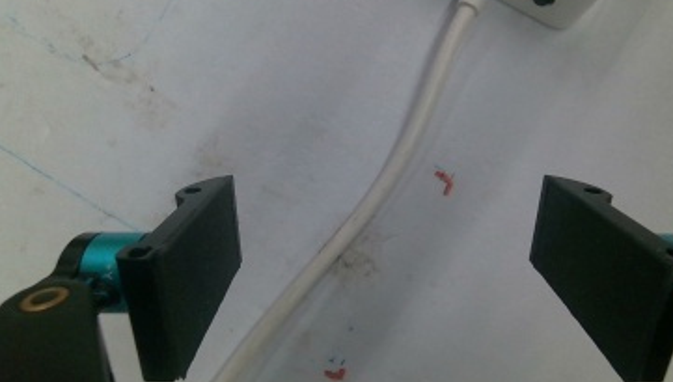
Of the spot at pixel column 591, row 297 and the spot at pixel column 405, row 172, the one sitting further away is the spot at pixel column 405, row 172.
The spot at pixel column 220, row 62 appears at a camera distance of 19 cm.
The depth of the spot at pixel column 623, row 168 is 17 cm.
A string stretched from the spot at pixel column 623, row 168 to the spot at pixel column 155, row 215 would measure 21 cm.
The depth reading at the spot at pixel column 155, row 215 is 19 cm.
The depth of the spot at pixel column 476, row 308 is 17 cm.
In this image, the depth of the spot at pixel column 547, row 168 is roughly 17 cm.
